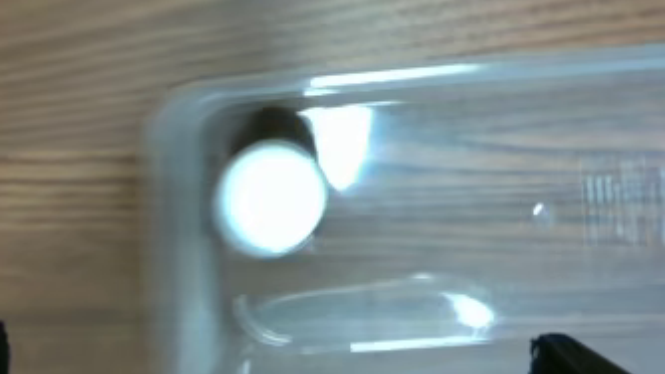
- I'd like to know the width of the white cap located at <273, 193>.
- 3.0 cm
